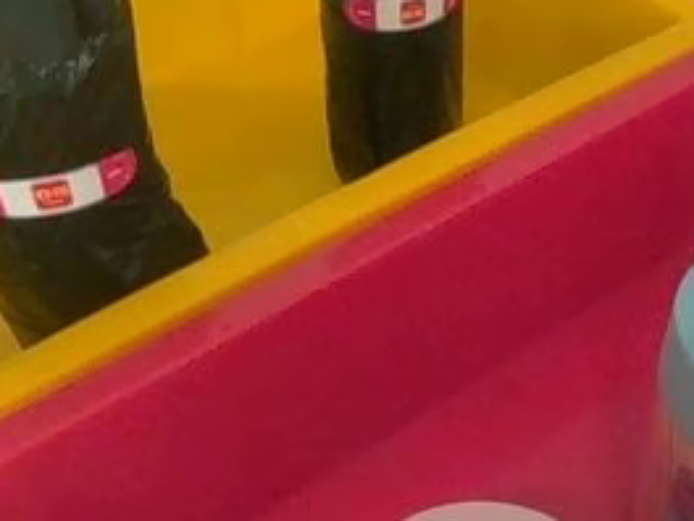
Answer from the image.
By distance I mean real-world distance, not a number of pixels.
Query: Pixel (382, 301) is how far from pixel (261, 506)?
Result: Straight-line distance, pixel (261, 506) to pixel (382, 301): 6 centimeters.
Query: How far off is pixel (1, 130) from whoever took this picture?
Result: The z-distance from the camera to pixel (1, 130) is 21 centimeters.
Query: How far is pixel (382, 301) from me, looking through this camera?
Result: Along the camera's viewing axis, pixel (382, 301) is 24 centimeters out.
